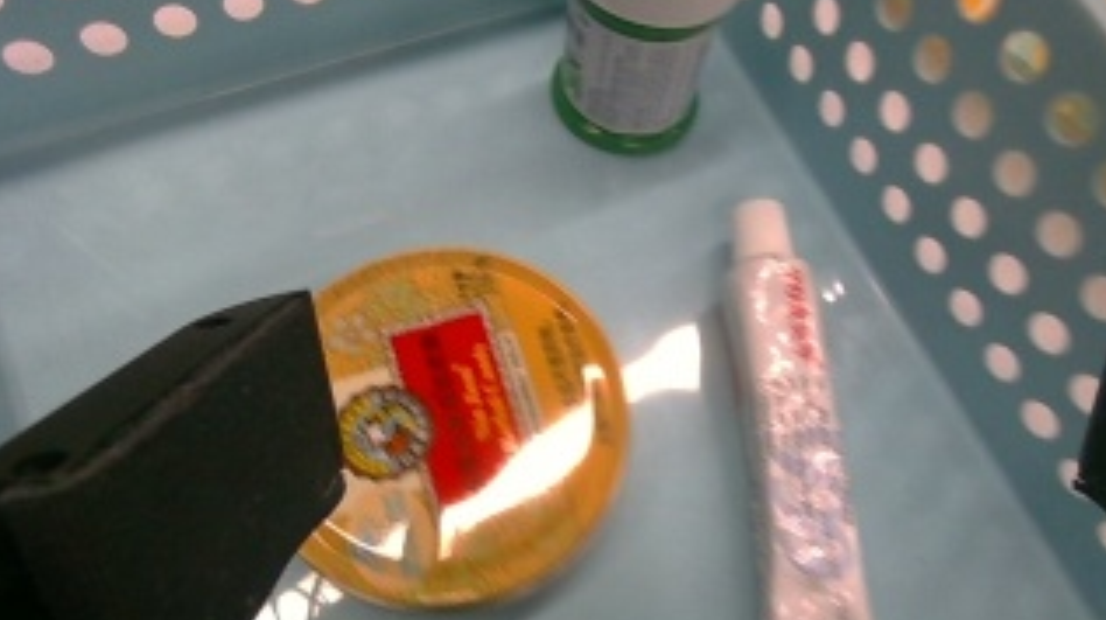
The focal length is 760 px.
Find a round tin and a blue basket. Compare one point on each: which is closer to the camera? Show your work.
Round tin: pixel (467, 432), depth ≈ 14.2 cm
Blue basket: pixel (894, 131), depth ≈ 17.3 cm
Comparison: 14.2 < 17.3
Closer to the camera: round tin
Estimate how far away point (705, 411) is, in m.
0.177
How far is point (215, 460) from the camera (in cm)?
6.5
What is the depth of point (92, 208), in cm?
17.2
